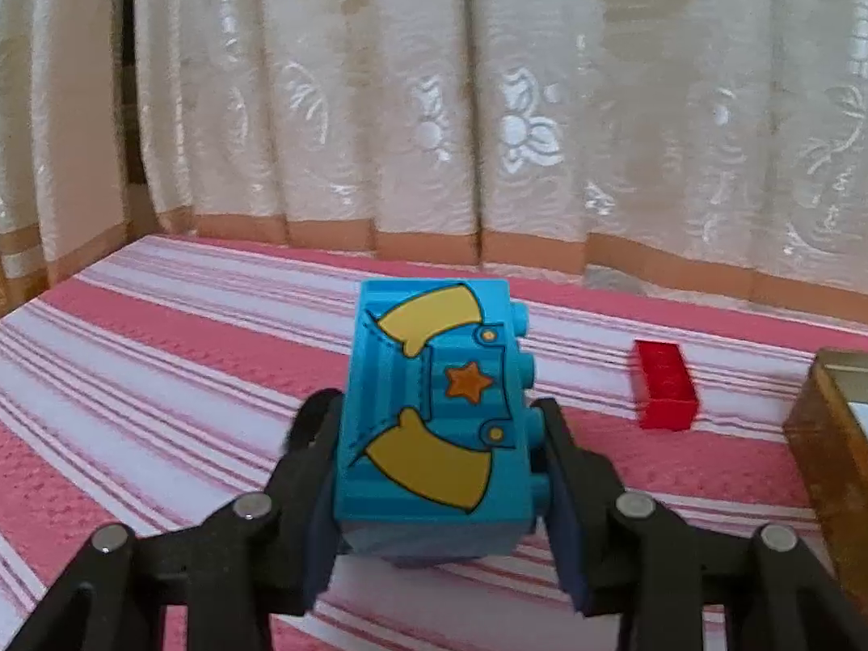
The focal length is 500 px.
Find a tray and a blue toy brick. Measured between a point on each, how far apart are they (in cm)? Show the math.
Tray: pixel (853, 462), depth ≈ 15.9 cm
Blue toy brick: pixel (434, 406), depth ≈ 10.1 cm
Difference across the image ≈ 19.9 cm
Depth difference = 15.9 - 10.1 = 5.8 cm
Straight-line distance = √(difference across the image² + depth difference²) = √(19.9² + 5.8²) = 20.7 cm
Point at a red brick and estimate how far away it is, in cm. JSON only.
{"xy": [663, 386], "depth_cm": 25.3}
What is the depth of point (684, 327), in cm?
35.6
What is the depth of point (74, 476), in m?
0.190
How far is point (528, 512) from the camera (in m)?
0.085
